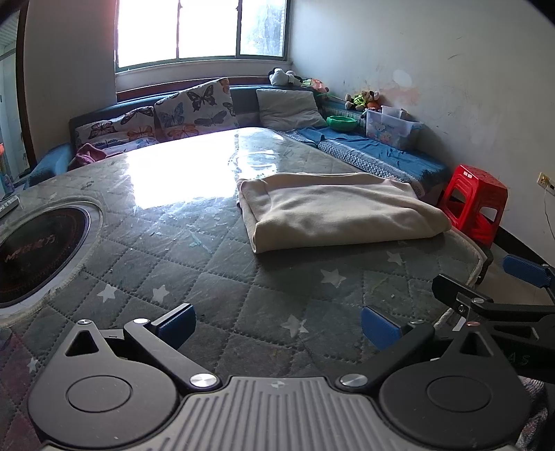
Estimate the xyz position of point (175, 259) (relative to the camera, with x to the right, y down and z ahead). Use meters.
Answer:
(-0.113, 0.016, 0.262)

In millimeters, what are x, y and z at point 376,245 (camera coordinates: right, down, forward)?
(123, 1, 309)

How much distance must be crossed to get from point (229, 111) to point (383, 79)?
1.392 metres

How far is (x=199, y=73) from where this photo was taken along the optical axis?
2.157 metres

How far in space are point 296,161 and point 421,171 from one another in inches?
50.68

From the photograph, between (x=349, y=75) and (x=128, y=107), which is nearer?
(x=128, y=107)

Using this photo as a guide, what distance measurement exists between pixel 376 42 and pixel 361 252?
2.432 metres

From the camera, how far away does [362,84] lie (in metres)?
2.024

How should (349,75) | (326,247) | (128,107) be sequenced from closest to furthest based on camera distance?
1. (326,247)
2. (128,107)
3. (349,75)

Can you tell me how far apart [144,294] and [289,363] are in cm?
14.9

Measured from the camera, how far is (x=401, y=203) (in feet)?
1.160

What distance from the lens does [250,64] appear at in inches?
94.14

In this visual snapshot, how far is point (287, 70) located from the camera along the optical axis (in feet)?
8.749

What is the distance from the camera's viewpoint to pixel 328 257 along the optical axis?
283 mm

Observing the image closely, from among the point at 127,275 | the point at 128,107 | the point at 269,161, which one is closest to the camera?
the point at 127,275

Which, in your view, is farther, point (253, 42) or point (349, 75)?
point (253, 42)

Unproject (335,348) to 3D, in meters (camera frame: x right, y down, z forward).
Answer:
(0.044, 0.084, 0.191)

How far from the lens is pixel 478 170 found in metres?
1.178

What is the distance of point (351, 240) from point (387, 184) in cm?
18.4

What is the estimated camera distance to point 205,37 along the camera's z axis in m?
2.041

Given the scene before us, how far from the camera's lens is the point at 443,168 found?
5.105 ft

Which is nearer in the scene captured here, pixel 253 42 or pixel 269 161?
pixel 269 161

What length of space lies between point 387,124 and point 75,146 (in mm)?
2319
